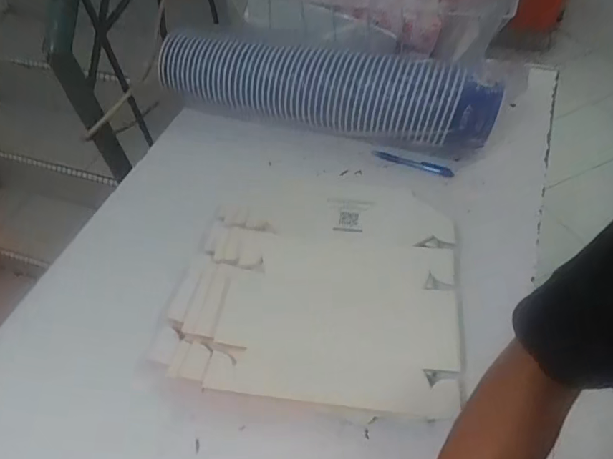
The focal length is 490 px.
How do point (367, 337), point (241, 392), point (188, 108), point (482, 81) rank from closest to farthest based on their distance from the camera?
1. point (241, 392)
2. point (367, 337)
3. point (482, 81)
4. point (188, 108)

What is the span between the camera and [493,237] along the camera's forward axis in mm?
716

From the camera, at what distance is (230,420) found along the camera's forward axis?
569 millimetres

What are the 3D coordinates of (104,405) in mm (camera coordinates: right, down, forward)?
(-254, 221, 611)

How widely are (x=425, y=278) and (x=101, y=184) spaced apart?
3.796 ft

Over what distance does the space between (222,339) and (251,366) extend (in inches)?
1.91

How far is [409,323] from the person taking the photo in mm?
617

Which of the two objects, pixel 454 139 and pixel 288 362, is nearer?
pixel 288 362

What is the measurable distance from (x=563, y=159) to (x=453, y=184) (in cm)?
18.5

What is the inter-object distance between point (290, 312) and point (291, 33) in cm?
54.5

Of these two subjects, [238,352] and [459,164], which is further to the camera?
[459,164]

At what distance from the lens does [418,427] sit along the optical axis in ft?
1.793

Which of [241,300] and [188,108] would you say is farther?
[188,108]

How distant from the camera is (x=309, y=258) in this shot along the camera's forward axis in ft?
2.201

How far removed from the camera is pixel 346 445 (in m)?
0.546

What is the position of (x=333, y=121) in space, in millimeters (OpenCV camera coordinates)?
(48, -191, 861)

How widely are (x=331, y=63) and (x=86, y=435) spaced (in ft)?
2.294

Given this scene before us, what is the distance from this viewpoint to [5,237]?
1582 millimetres

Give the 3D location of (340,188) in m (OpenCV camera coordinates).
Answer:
(0.054, -0.066, 0.776)

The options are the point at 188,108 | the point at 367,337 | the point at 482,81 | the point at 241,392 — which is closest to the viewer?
the point at 241,392

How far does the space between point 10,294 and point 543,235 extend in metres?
1.703

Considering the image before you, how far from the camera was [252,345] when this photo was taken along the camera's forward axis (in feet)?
1.953

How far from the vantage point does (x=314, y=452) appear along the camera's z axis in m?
0.543
